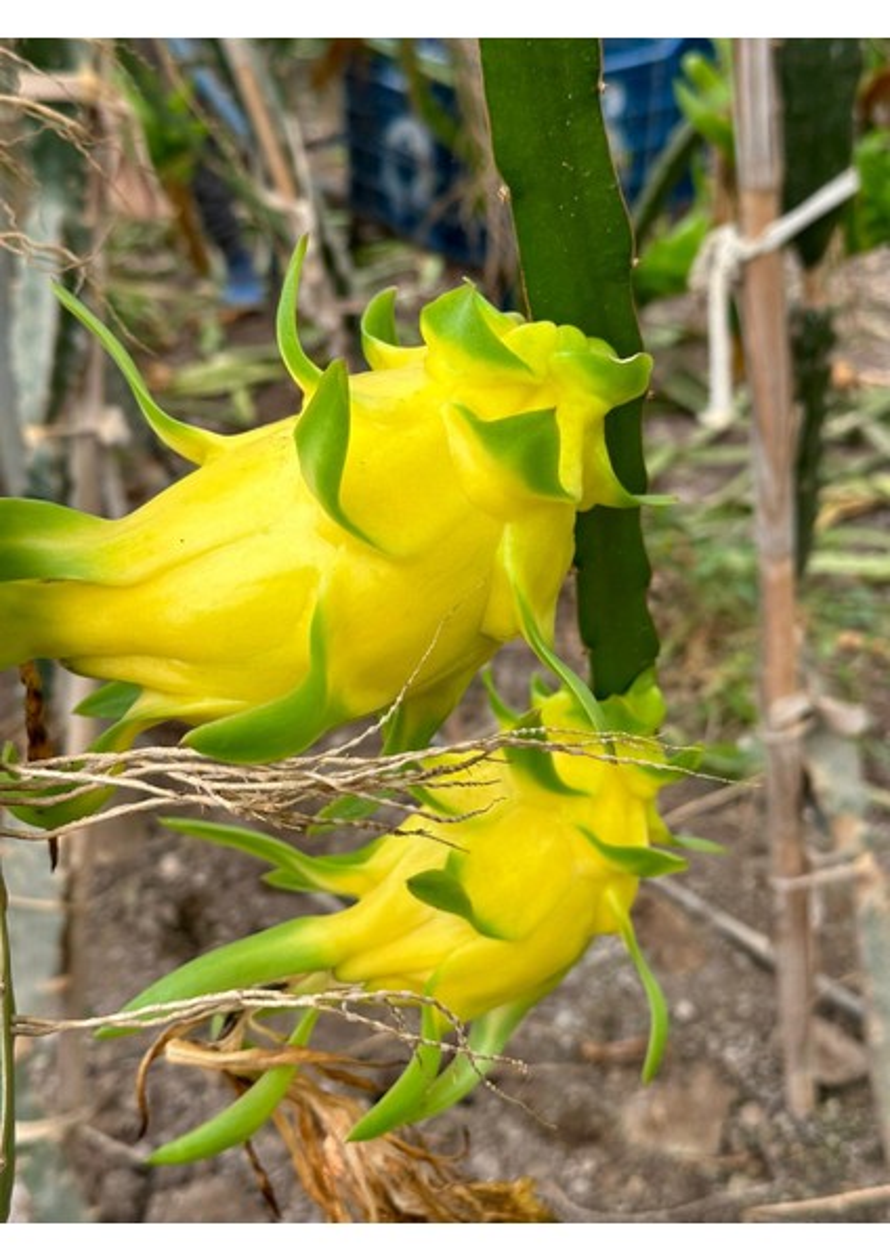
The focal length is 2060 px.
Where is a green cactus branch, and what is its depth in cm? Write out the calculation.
Position in the image: (582, 299)
Opposite edges: (538, 40), (626, 689)
Apparent size = sqrt((626 - 538)**2 + (689 - 40)**2) = 655 px
Real size ~ 18.7 cm
Distance from the camera = focal length * real size / apparent size = 2060 * 18.7 / 655 = 58.8 cm
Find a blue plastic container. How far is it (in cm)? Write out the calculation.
Position in the image: (439, 179)
Opposite edges: (351, 166), (708, 49)
Apparent size = sqrt((708 - 351)**2 + (166 - 49)**2) = 376 px
Real size ~ 37.4 cm
Distance from the camera = focal length * real size / apparent size = 2060 * 37.4 / 376 = 204.9 cm
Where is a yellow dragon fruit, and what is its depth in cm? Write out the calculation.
Position in the image: (458, 901)
Opposite edges: (156, 1157), (664, 758)
Apparent size = sqrt((664 - 156)**2 + (1157 - 758)**2) = 646 px
Real size ~ 18.6 cm
Distance from the camera = focal length * real size / apparent size = 2060 * 18.6 / 646 = 59.3 cm
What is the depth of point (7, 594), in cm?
51.9
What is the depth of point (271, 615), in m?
0.525
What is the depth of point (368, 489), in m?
0.530
